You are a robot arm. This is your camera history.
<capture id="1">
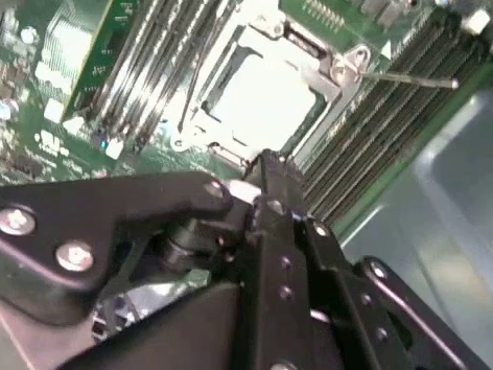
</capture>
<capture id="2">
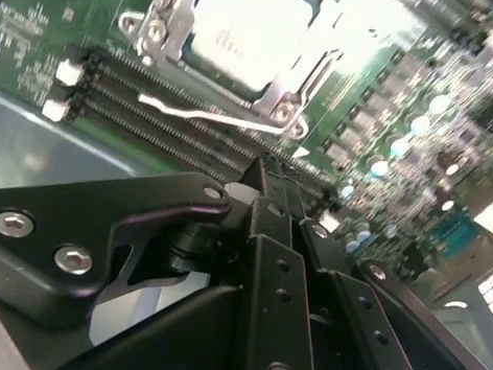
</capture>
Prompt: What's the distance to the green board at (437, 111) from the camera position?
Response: 200 millimetres.

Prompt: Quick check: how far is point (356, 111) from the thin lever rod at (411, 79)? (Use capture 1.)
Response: 31 millimetres.

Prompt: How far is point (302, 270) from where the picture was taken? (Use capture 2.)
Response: 93 millimetres.

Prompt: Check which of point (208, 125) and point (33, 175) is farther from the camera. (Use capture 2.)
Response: Point (208, 125).

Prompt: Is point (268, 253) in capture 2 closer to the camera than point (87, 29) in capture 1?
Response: Yes.

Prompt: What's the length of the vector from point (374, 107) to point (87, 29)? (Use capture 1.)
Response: 154 millimetres.

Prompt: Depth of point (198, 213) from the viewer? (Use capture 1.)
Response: 103 millimetres.

